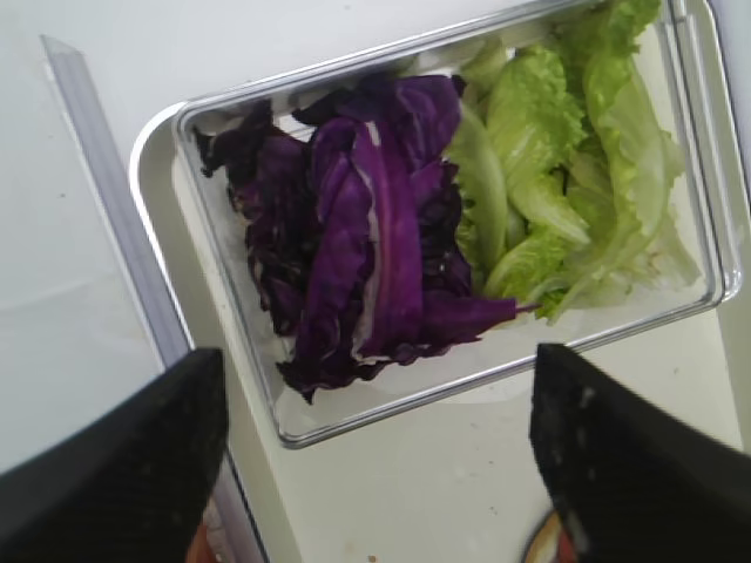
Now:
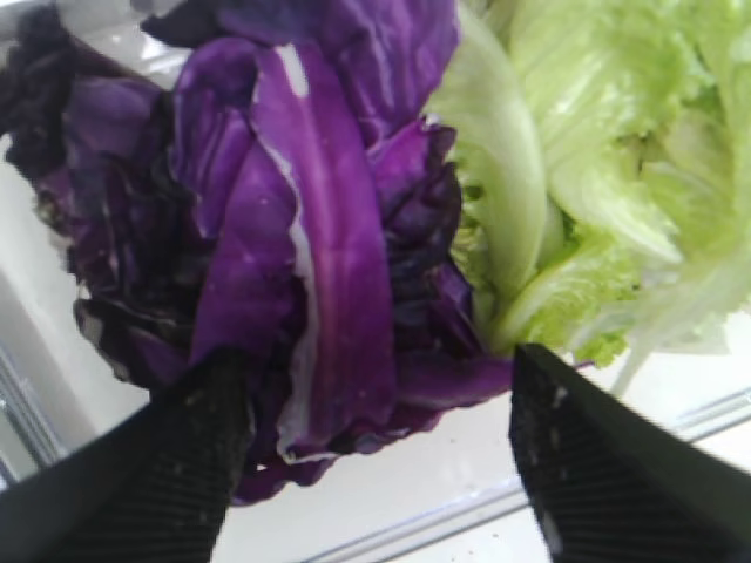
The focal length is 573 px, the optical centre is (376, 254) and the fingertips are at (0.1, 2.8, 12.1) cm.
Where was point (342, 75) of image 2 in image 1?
[397, 136]
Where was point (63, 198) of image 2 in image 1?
[251, 198]
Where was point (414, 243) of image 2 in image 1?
[434, 226]
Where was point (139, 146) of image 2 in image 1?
[292, 170]
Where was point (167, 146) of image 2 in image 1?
[306, 170]
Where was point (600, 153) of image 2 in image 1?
[537, 179]
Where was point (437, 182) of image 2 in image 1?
[447, 192]
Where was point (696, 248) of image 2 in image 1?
[600, 237]
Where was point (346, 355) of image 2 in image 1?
[395, 285]
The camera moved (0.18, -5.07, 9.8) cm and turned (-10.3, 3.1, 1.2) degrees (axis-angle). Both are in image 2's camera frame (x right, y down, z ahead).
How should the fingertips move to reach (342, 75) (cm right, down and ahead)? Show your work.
Same point in image 1: (397, 136)
Lens distortion: small
Corrected for the turn = (397, 136) rotated by (10.3, -3.1, -1.2) degrees = (362, 23)
Parallax in y = 23 - 75 = -52 px
Pixels from centre = 23 - 254 = -231 px
Depth = (focal length · move down - pixels from centre · move ahead) / parallax = (573 · (-5.07) - (-231) · 9.8) / (-52) = (-2905.11 - (-2263.8)) / (-52) = -641.31 / (-52) = 12.3 cm
Right of the camera = (x - centre x) · depth / focal length = (342 - 376) · 12.3 / 573 = -0.7 cm
Down from the camera = (y - centre y) · depth / focal length = (75 - 254) · 12.3 / 573 = -3.8 cm
From the fingertips = (right, down, depth) - fingertips = (-0.7, -3.8, 12.3) - (0.1, 2.8, 12.1) = (-0.8, -6.6, 0.2) cm
Would the fingertips close on that exact spot? no
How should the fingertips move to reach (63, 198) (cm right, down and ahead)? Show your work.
Same point in image 1: (251, 198)
Lens distortion: small
Corrected for the turn = (251, 198) rotated by (10.3, -3.1, -1.2) degrees = (211, 93)
Parallax in x = 211 - 63 = 148 px
Pixels from centre = 211 - 376 = -165 px
Depth = (focal length · move right - pixels from centre · move ahead) / parallax = (573 · 0.18 - (-165) · 9.8) / 148 = (103.14 - (-1617)) / 148 = 1720.14 / 148 = 11.6 cm
Right of the camera = (x - centre x) · depth / focal length = (63 - 376) · 11.6 / 573 = -6.3 cm
Down from the camera = (y - centre y) · depth / focal length = (198 - 254) · 11.6 / 573 = -1.1 cm
From the fingertips = (right, down, depth) - fingertips = (-6.3, -1.1, 11.6) - (0.1, 2.8, 12.1) = (-6.4, -3.9, -0.5) cm
Would the fingertips close on that exact spot? no
